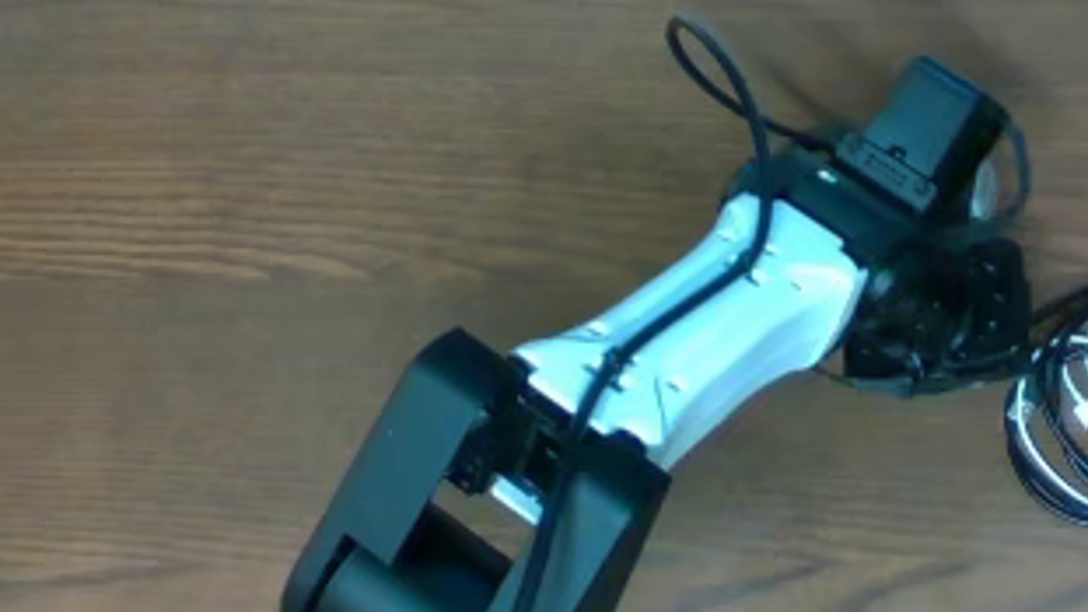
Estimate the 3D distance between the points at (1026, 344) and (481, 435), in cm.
35.0
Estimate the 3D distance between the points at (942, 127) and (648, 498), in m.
0.29
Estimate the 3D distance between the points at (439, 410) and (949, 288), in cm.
35.1
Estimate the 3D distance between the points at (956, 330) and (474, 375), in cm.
35.1
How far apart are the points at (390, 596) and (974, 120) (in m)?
0.36
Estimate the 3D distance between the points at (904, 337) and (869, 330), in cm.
2.1
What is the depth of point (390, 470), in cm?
51.4
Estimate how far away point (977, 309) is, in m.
0.81
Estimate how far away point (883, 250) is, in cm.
65.0
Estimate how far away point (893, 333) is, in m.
0.78
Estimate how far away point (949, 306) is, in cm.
79.0
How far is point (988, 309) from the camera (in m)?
0.81
